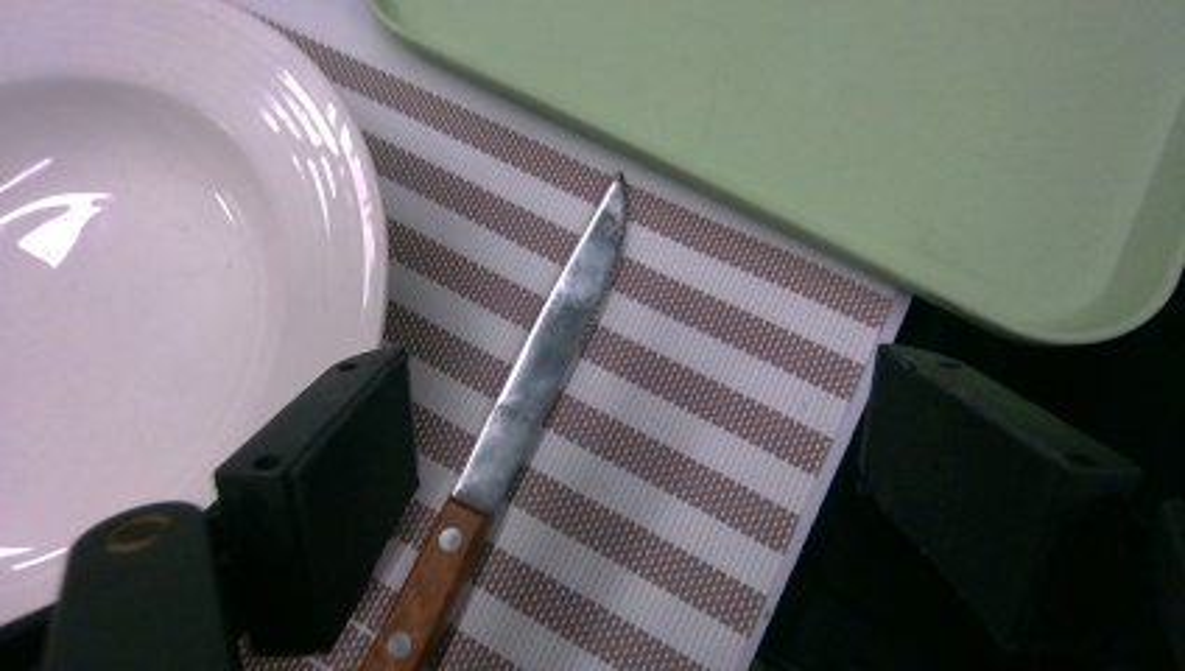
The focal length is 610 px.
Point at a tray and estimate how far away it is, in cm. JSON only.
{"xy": [948, 135], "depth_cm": 19.4}
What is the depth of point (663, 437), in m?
0.171
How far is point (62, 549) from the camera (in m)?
0.163
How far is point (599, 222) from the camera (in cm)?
18.3
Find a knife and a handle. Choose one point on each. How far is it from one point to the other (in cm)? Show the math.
Knife: pixel (512, 431), depth ≈ 17.1 cm
Handle: pixel (412, 624), depth ≈ 15.2 cm
Offset in the image plane ≈ 5.1 cm
Depth offset = 17.1 - 15.2 = 1.9 cm
Straight-line distance = √(offset in the image plane² + depth offset²) = √(5.1² + 1.9²) = 5.4 cm
